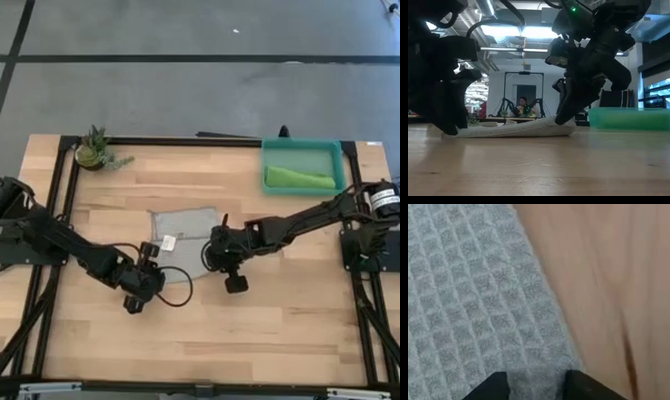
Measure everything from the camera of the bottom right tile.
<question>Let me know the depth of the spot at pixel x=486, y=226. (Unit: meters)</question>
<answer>0.120 m</answer>
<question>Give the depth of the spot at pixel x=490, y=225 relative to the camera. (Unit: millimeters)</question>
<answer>120 mm</answer>
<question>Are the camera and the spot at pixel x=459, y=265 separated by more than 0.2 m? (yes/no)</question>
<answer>no</answer>
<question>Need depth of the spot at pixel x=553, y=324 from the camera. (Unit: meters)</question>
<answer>0.113 m</answer>
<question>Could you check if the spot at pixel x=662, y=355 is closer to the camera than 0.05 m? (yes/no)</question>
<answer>no</answer>
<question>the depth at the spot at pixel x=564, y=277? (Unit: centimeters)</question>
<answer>12.4 cm</answer>
